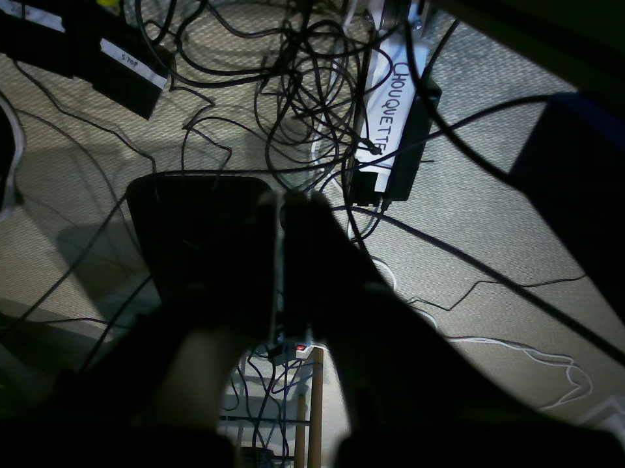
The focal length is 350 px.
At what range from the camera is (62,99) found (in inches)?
18.24

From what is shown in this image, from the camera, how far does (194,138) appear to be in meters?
0.487

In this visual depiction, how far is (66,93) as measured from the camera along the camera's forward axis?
45.7cm

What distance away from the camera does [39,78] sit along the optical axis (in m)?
0.446
